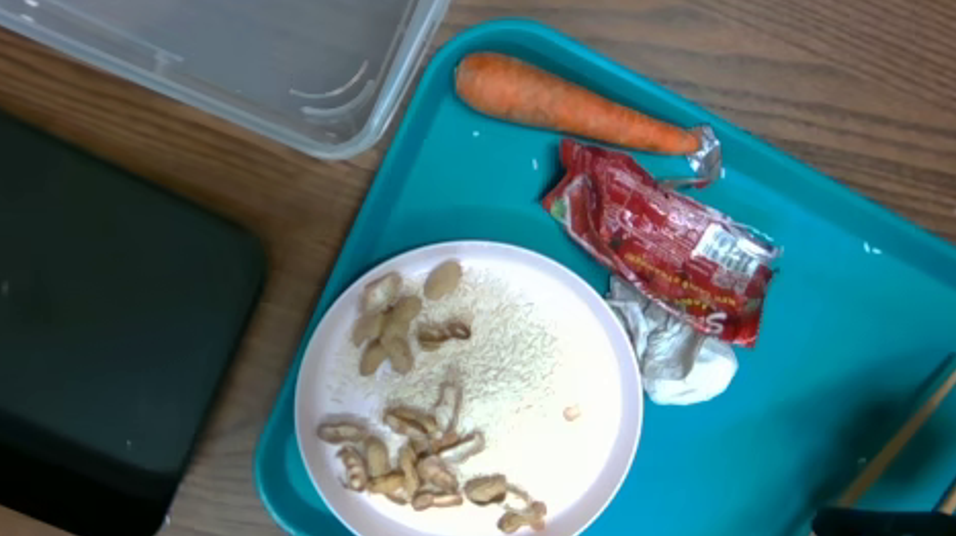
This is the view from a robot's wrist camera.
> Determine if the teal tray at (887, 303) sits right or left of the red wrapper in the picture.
right
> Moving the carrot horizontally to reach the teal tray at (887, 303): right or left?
right
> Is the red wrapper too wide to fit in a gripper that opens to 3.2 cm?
yes
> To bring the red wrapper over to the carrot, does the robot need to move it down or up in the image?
up
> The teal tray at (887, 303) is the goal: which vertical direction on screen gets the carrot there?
down
